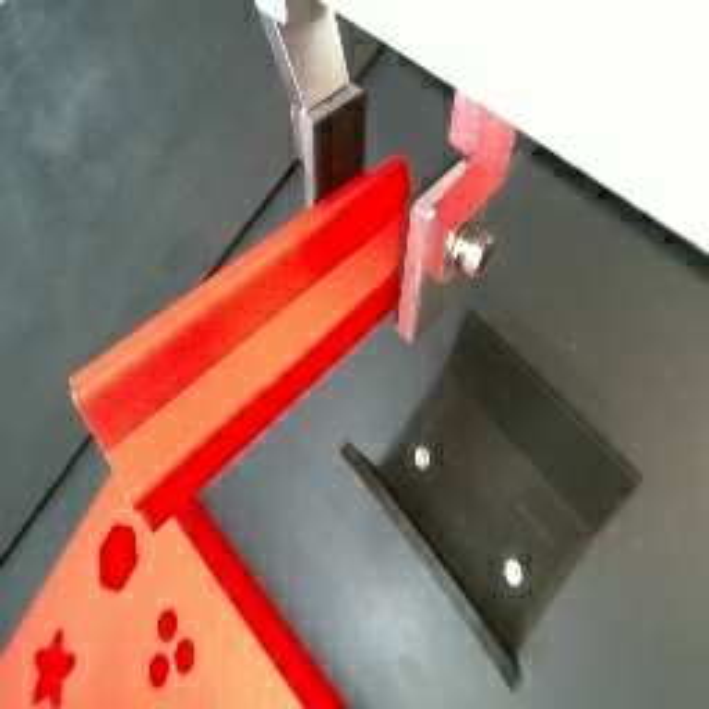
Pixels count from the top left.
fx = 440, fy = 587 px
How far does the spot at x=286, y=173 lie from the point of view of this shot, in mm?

402 mm from the camera.

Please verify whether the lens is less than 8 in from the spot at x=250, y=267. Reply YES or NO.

YES

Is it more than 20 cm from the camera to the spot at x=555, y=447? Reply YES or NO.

YES

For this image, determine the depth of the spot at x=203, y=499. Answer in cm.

About 34.9 cm from the camera.

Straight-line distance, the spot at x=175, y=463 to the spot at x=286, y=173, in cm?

I get 33.7 cm.

